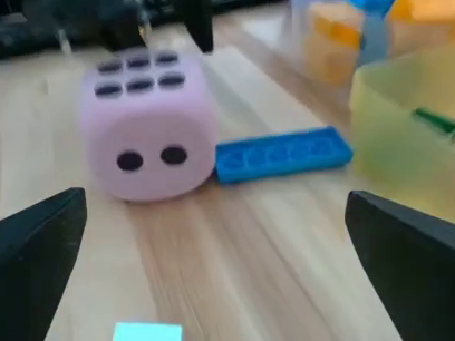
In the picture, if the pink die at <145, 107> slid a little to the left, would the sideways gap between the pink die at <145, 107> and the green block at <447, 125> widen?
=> yes
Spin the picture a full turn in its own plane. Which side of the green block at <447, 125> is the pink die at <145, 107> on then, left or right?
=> left
